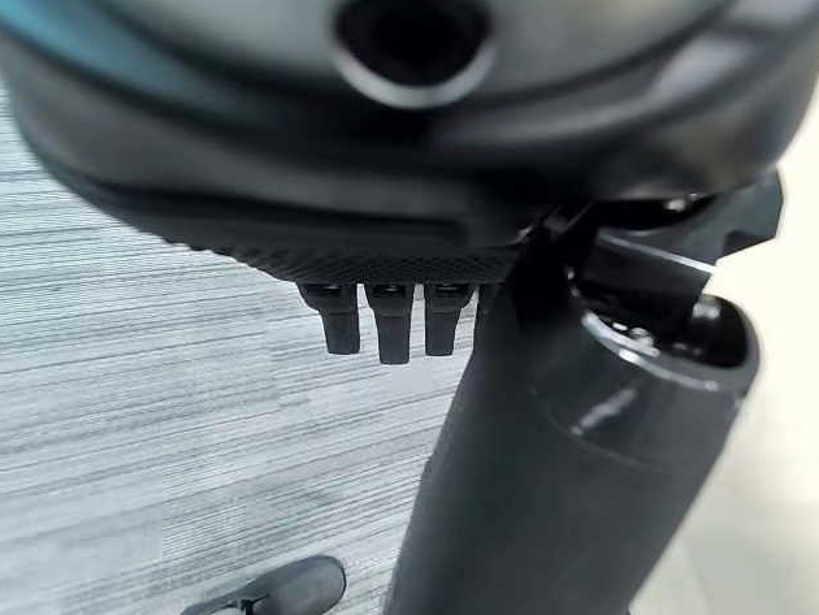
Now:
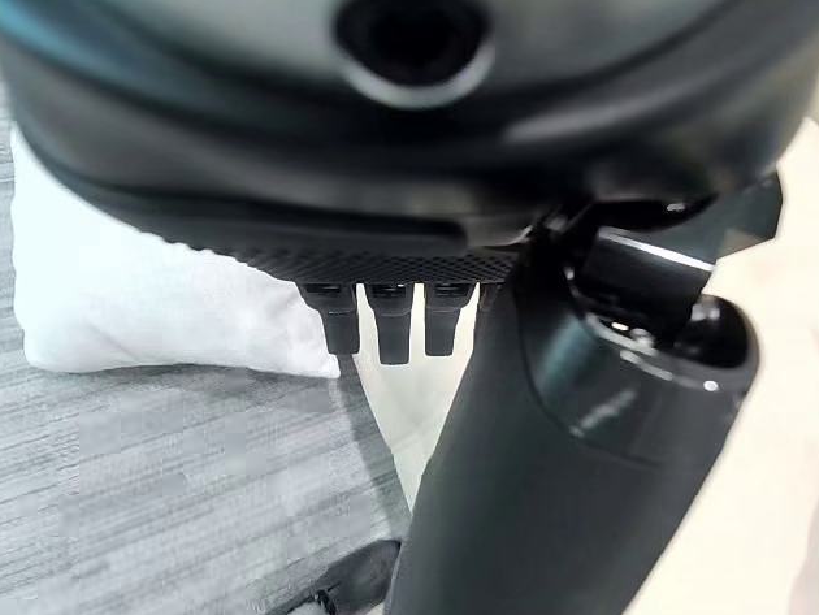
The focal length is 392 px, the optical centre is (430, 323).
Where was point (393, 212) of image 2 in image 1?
on the gripper
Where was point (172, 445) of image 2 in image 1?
hidden
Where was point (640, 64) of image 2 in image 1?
on the gripper
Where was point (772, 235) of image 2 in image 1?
on the gripper
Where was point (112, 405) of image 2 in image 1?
hidden
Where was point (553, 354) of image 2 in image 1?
moved
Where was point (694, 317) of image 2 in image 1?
on the gripper
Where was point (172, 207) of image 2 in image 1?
on the gripper
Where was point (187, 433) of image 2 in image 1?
hidden
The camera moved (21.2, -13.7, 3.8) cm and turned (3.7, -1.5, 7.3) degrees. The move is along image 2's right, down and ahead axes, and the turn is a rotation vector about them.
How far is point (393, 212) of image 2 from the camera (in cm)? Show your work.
Match in image 1: it moves with the camera, so can't triangulate
Depth ~ 6.3 cm
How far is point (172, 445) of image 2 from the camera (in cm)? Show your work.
Match in image 1: hidden, so can't triangulate
Depth ~ 54.1 cm
